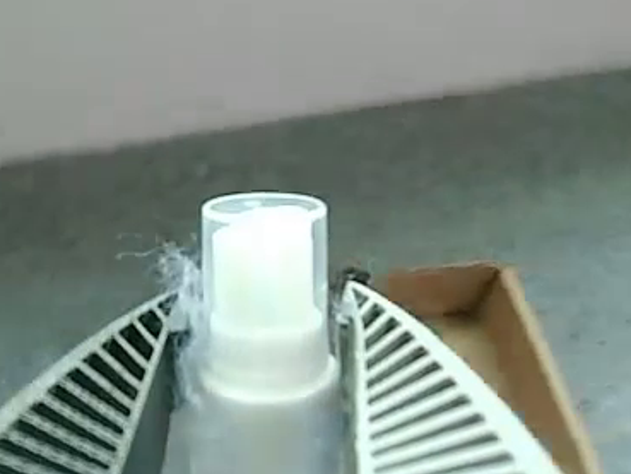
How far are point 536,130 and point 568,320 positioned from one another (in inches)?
6.57

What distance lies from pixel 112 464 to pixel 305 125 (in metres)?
0.482

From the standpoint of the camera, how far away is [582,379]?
17.91 inches

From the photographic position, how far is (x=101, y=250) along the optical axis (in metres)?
0.471

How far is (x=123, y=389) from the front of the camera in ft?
0.366

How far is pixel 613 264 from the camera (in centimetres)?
51.3

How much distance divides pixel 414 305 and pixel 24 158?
0.886 ft

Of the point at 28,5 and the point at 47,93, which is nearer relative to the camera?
the point at 28,5

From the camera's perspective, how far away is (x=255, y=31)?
490 mm

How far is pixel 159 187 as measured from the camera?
0.510 meters

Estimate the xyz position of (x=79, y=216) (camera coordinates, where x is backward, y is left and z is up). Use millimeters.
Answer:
(-487, 152, 13)

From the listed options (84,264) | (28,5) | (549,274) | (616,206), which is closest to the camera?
(28,5)

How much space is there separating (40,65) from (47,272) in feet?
0.416

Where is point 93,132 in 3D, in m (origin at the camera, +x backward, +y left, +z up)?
(-0.504, 0.149, 0.070)

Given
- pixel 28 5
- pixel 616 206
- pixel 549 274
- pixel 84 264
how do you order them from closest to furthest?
pixel 28 5, pixel 84 264, pixel 549 274, pixel 616 206

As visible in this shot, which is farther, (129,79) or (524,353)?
(129,79)

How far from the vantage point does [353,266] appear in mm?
483

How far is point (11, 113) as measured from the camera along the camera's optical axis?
46.9 cm

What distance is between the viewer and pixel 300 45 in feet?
1.679

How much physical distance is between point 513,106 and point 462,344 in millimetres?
226

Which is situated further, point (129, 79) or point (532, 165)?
point (532, 165)

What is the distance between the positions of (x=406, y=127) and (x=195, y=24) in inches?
7.17

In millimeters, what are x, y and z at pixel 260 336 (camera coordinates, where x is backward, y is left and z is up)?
(-111, 8, -14)
